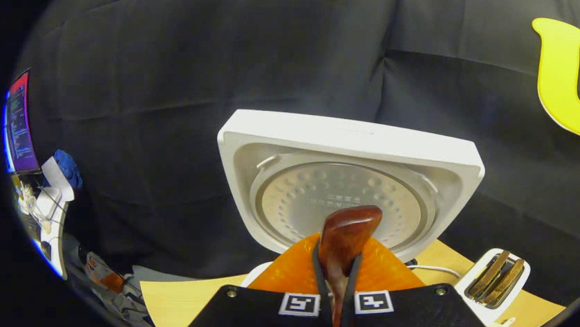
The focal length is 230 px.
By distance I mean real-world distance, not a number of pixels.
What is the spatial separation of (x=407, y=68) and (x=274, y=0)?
0.518m

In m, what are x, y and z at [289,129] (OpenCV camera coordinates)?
(-0.001, -0.029, 0.171)

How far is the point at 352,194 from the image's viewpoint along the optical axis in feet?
0.626

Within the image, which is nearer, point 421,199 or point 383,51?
point 421,199

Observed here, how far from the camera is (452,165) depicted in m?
0.139

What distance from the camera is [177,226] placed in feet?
2.970

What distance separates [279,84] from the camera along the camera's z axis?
2.332 ft

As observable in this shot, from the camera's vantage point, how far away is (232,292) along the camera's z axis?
0.079 m

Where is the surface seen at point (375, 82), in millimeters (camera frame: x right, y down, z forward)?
(295, -322, 704)

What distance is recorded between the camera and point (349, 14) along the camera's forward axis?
1.831 feet

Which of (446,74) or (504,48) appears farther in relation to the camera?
(446,74)

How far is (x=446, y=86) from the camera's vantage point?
47.0cm

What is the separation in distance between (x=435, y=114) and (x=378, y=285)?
613 millimetres

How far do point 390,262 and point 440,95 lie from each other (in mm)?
603

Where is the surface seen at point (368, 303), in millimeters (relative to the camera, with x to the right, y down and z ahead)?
(26, 64, 68)

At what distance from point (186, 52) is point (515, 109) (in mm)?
982

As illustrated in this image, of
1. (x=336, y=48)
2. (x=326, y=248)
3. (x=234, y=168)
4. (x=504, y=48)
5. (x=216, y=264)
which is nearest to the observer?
(x=326, y=248)

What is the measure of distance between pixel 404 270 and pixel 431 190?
106mm

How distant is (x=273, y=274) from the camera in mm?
101

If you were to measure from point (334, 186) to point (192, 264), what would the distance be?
3.870ft

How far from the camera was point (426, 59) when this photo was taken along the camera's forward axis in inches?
19.83

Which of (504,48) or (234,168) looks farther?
(504,48)

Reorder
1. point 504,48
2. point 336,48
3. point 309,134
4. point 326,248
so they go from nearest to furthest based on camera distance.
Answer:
point 326,248, point 309,134, point 504,48, point 336,48
